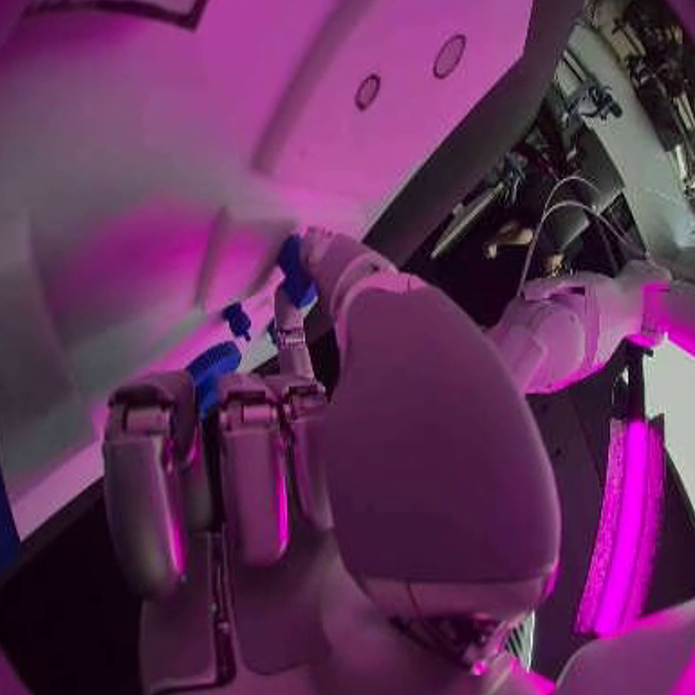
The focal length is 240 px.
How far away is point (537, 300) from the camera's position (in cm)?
22.1

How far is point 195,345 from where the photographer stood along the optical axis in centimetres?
14.2

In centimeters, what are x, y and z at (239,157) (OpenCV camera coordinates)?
(-3.6, -5.1, 6.8)

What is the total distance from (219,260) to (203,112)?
0.195 feet

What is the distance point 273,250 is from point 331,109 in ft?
0.233

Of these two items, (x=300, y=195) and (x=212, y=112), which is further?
(x=300, y=195)

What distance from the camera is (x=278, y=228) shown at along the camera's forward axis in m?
0.117

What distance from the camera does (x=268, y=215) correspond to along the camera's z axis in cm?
10.3

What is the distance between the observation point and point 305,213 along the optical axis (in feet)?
0.408

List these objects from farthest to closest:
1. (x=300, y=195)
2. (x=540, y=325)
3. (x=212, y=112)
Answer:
(x=540, y=325), (x=300, y=195), (x=212, y=112)

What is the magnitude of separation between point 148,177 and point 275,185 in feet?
0.174

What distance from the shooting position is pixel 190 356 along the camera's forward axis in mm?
147

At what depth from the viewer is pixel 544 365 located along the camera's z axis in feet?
0.663

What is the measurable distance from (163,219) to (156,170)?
0.053 feet

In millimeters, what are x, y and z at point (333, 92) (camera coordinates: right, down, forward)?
(-5, -71, 68)

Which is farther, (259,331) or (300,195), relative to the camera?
(259,331)

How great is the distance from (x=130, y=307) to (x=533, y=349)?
294 mm

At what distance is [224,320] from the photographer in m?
0.152

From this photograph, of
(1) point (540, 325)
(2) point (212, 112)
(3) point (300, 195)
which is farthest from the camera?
(1) point (540, 325)

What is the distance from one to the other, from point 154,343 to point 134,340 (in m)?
0.016

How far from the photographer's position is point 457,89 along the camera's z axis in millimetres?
112

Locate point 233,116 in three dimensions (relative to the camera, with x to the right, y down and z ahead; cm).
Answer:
(-3.2, -5.3, 5.4)
